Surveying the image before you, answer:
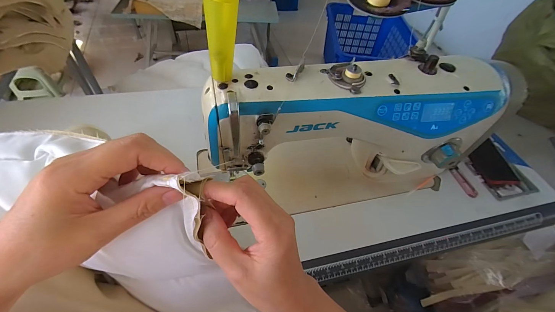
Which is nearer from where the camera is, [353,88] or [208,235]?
[208,235]

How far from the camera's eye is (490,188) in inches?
20.55

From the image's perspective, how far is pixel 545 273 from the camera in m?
0.541

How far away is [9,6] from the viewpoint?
59.5 centimetres

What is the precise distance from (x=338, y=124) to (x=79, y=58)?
122.0 cm

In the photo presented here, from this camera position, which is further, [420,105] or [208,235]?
[420,105]

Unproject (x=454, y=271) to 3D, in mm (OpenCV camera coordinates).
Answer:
(417, 274, 596)

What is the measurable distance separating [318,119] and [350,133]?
62 millimetres

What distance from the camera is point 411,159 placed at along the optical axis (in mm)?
433

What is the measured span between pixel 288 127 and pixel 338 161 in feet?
0.746

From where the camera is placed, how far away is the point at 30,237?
0.461ft

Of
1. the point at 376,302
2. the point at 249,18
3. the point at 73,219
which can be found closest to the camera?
the point at 73,219

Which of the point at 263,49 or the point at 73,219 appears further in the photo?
the point at 263,49

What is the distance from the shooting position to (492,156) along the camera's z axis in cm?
53.8

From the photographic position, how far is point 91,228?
15.4 cm

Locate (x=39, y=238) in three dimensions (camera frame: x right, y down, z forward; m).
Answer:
(-0.134, 0.046, 0.142)

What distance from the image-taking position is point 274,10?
5.721ft

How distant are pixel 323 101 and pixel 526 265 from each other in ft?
2.096

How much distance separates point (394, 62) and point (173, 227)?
0.384 m

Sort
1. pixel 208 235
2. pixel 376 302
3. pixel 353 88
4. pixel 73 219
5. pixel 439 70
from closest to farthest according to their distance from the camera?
pixel 73 219 → pixel 208 235 → pixel 353 88 → pixel 439 70 → pixel 376 302

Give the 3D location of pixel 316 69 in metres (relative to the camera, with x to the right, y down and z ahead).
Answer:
(0.055, -0.122, 0.358)

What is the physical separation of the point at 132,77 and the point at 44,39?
0.247 m

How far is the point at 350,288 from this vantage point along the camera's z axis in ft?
3.254
